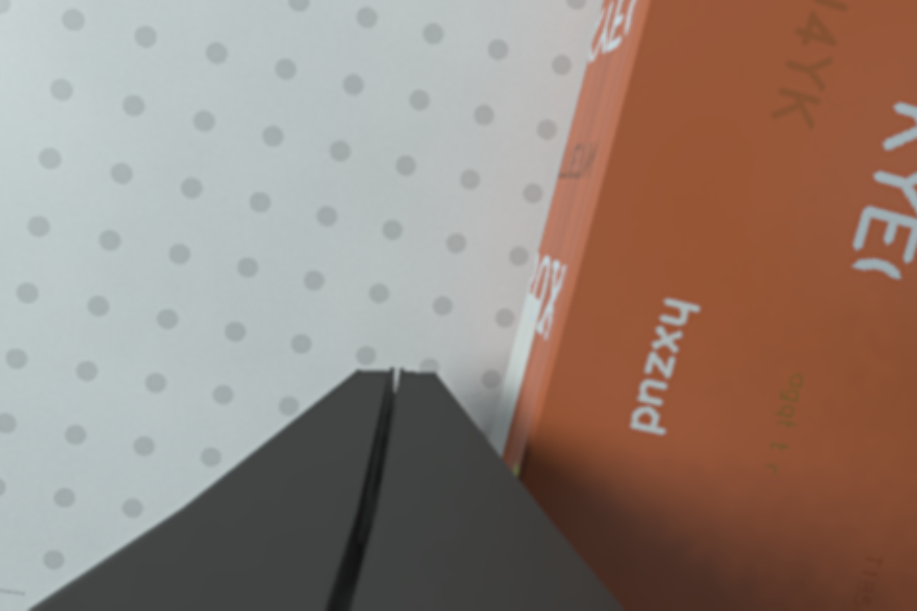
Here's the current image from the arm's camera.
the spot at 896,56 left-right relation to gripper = right
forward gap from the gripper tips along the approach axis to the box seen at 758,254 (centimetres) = 0.6
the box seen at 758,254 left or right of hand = right
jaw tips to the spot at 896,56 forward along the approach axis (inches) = 0.8
